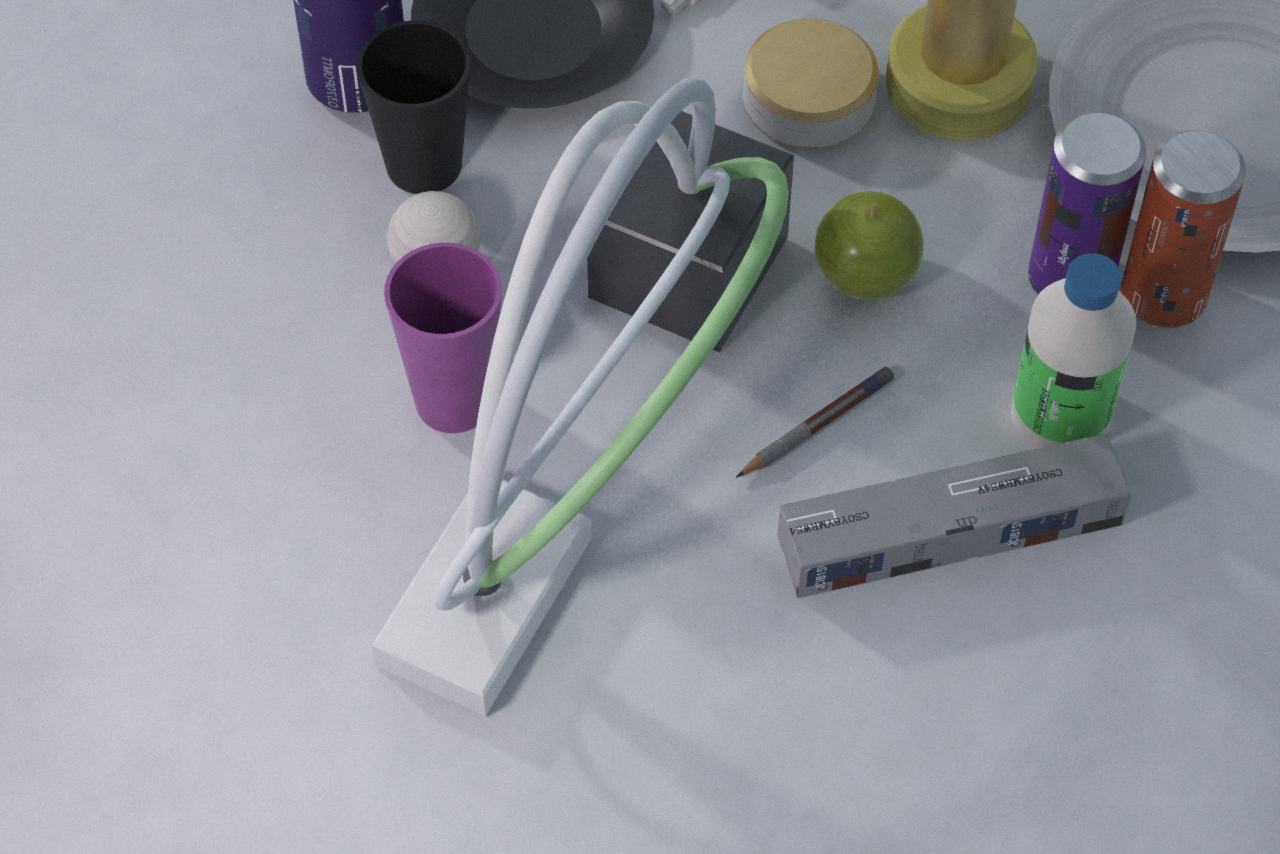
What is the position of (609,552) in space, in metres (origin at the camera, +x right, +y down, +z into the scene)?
(-0.018, 0.073, 1.607)

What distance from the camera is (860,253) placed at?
1657 mm

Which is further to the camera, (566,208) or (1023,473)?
(566,208)

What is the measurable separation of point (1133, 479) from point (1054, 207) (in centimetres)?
16.7

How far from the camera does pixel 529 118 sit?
1.78 m

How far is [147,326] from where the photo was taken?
169.2cm

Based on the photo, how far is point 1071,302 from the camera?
154.5 cm

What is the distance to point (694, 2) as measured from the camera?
1.83m

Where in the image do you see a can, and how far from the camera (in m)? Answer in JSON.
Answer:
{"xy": [1182, 227], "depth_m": 1.603}

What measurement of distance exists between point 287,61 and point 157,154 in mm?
109

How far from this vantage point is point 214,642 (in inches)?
62.03

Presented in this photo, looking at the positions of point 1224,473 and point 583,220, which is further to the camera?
point 1224,473

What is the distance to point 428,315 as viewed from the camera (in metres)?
1.63

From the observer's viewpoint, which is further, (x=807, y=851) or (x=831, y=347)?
(x=831, y=347)

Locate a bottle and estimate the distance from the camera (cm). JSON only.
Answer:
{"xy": [1074, 355], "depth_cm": 155.9}

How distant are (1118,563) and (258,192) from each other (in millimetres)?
582

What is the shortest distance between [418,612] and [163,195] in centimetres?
36.0

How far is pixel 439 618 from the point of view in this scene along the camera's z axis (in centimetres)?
155.3

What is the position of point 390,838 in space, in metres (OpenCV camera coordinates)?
(-0.136, 0.224, 1.511)
